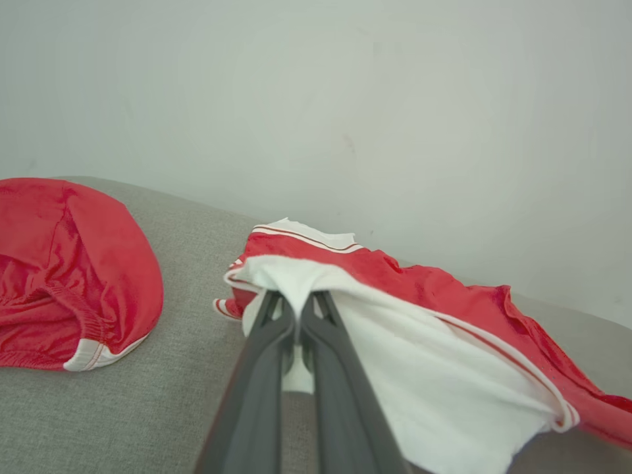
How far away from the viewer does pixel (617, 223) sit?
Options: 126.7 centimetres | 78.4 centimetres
78.4 centimetres
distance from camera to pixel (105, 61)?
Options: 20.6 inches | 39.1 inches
20.6 inches
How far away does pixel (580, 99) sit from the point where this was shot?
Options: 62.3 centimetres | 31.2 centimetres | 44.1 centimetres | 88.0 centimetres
62.3 centimetres
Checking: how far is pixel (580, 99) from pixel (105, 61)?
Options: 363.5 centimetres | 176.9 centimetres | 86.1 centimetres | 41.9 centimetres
86.1 centimetres
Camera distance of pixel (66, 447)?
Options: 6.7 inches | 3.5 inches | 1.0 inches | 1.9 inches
6.7 inches
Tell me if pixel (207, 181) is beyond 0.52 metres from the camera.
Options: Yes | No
Yes
